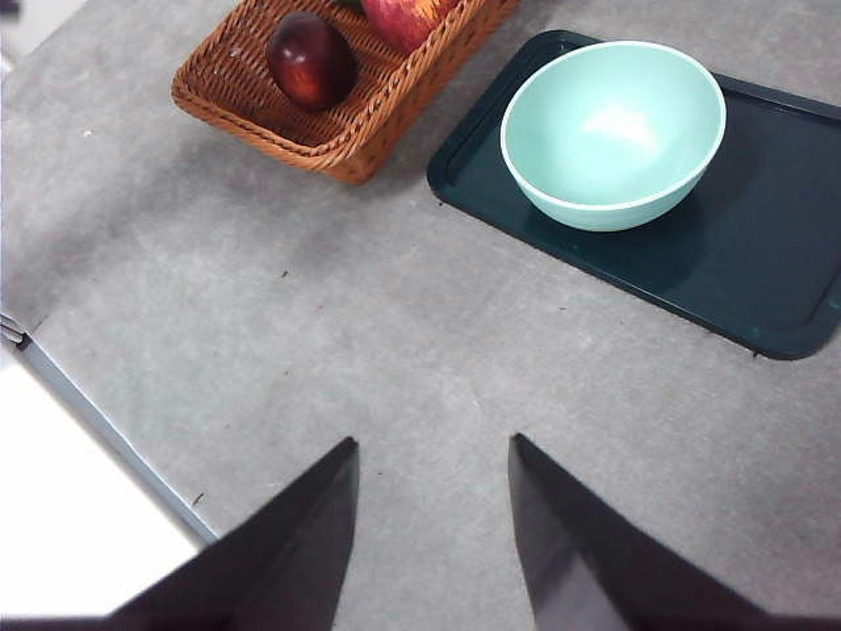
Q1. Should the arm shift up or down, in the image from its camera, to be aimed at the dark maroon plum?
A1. up

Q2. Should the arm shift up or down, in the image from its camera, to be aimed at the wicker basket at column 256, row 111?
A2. up

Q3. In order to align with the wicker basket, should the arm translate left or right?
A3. left

